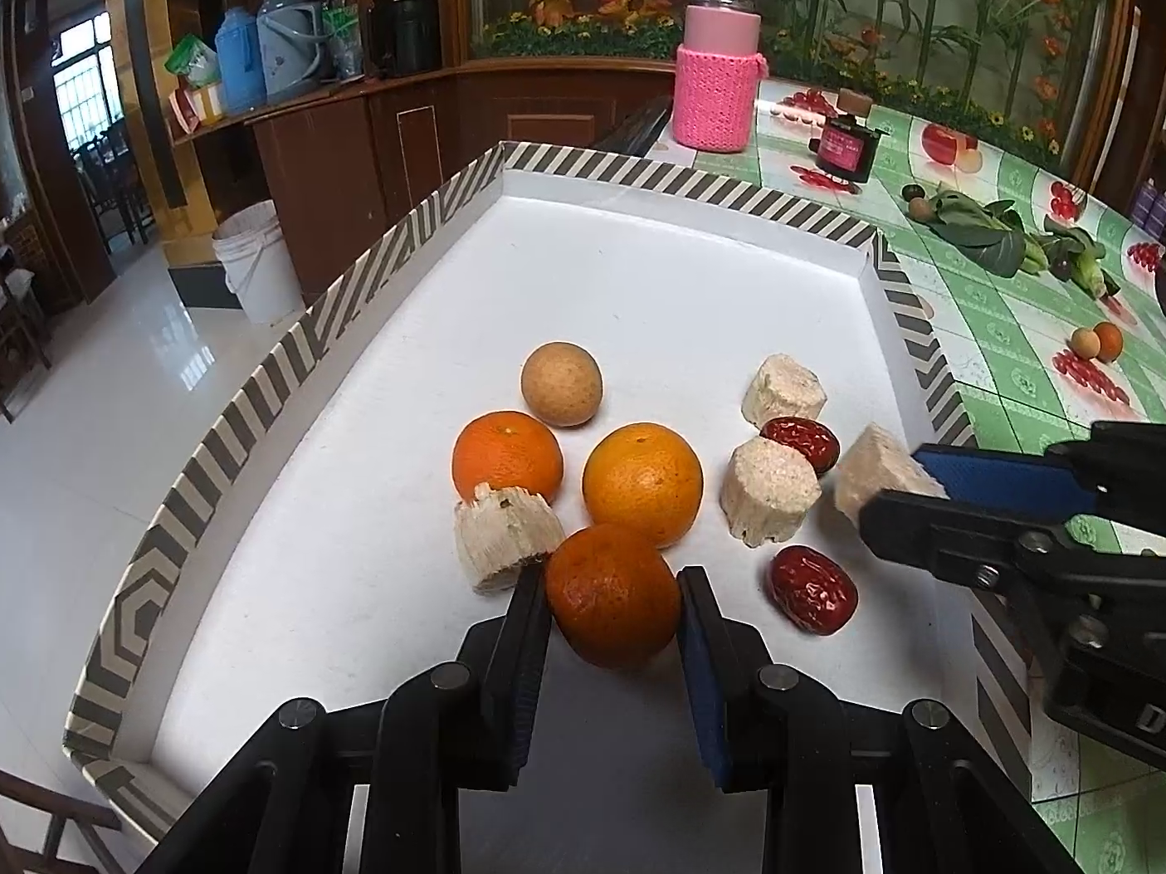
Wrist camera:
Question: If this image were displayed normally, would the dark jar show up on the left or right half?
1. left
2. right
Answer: 2

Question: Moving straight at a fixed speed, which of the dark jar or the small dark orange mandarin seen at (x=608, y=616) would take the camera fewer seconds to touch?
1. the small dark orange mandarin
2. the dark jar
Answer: 1

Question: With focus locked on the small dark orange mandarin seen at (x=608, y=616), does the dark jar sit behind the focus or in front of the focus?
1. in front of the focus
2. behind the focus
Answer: 2

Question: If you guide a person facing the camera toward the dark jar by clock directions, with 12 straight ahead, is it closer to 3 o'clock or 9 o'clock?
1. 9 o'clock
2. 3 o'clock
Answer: 1

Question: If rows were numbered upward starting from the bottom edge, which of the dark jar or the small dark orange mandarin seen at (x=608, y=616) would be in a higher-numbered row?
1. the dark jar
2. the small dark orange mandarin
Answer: 1

